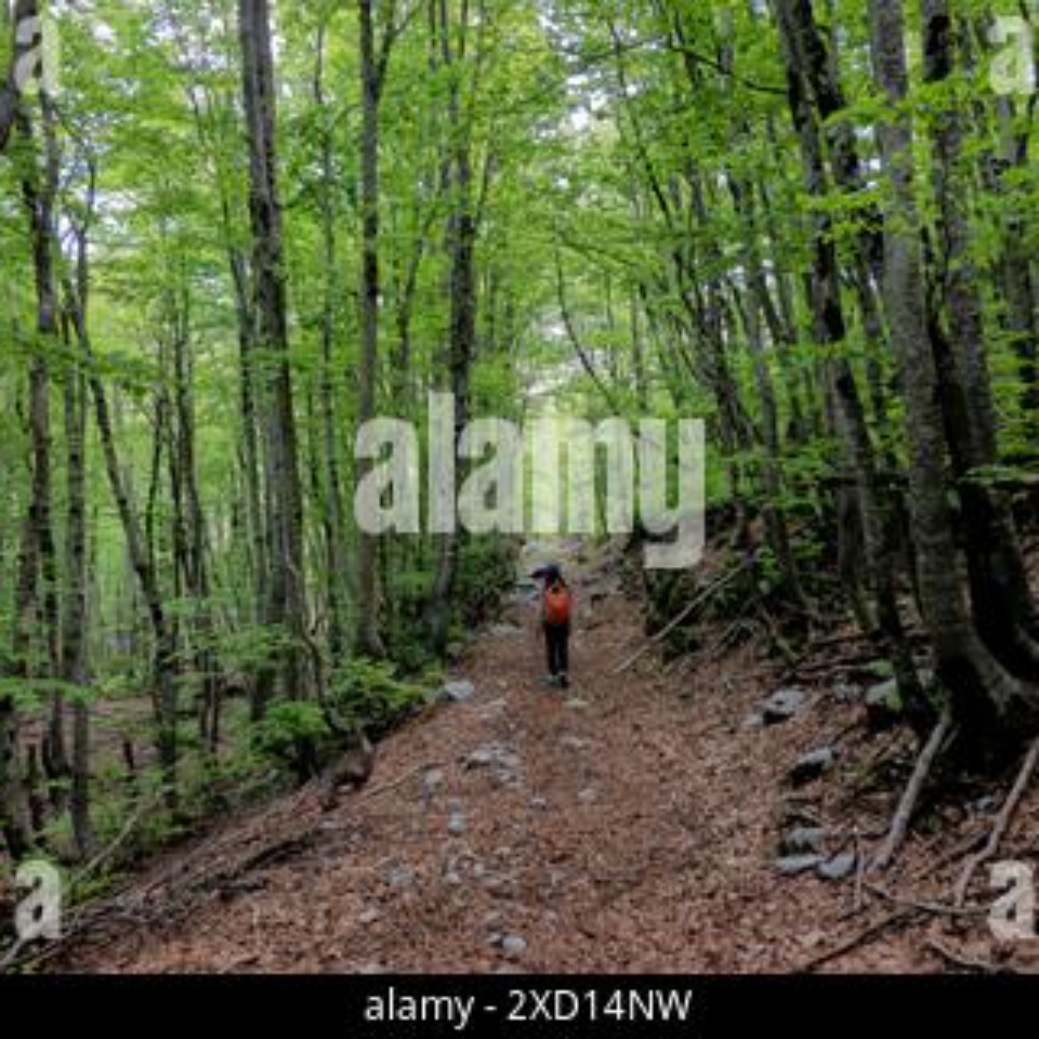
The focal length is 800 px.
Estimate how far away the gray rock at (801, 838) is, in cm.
585.7
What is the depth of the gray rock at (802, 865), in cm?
561.1
